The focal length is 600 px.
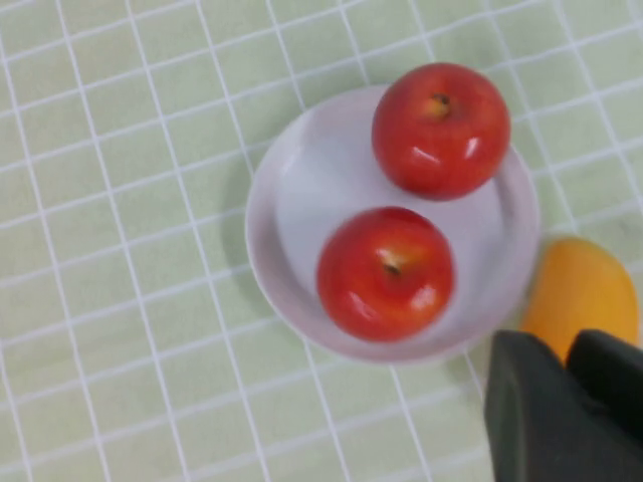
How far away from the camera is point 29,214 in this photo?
1.377 feet

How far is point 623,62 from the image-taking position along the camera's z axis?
0.418 metres

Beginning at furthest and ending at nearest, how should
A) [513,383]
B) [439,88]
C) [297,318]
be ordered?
[297,318] → [439,88] → [513,383]

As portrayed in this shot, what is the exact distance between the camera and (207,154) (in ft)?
1.379

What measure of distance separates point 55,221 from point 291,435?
0.215m

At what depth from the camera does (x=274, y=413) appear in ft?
1.268

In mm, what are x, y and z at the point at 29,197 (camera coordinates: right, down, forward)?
(-198, -36, 422)

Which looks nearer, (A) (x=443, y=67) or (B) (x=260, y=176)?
(A) (x=443, y=67)

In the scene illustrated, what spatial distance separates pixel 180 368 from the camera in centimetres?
39.5

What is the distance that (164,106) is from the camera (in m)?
0.428

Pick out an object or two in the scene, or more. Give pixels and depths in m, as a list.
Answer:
- mango [578,291]: 0.339 m
- apples [385,272]: 0.331 m

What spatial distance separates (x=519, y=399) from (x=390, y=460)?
0.311 metres

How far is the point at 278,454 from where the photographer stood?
38.2 cm

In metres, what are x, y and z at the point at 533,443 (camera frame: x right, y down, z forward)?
(0.025, 0.023, 0.072)

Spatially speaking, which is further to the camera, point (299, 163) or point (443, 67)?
point (299, 163)

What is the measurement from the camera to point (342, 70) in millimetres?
425

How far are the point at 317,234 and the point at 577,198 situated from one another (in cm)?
17.2

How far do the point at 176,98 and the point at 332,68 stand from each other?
0.366ft
